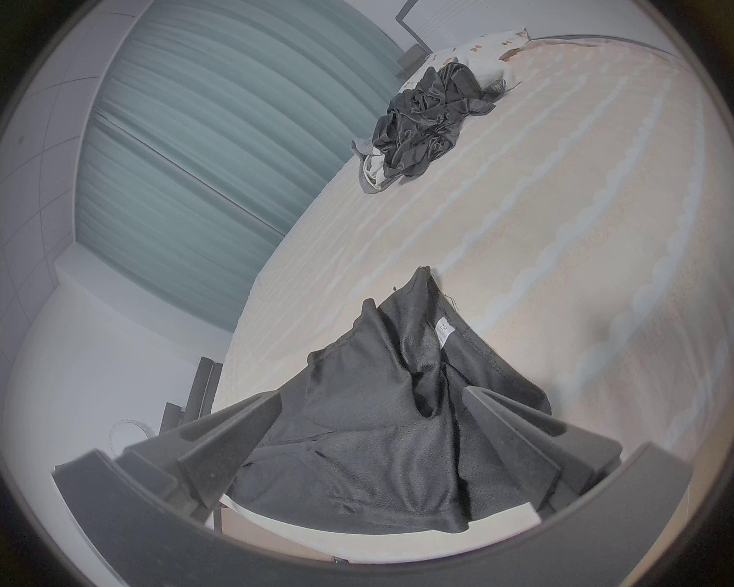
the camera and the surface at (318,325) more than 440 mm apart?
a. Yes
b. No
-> b. No
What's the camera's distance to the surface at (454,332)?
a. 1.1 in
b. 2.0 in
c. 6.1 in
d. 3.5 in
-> c. 6.1 in
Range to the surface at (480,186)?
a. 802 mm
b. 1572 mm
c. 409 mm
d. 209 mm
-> d. 209 mm
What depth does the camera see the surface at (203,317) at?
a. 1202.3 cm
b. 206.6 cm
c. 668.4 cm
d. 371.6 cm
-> b. 206.6 cm
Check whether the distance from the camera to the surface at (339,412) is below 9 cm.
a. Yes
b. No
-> b. No
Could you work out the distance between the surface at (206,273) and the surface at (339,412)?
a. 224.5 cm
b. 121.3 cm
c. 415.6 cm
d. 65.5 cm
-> a. 224.5 cm
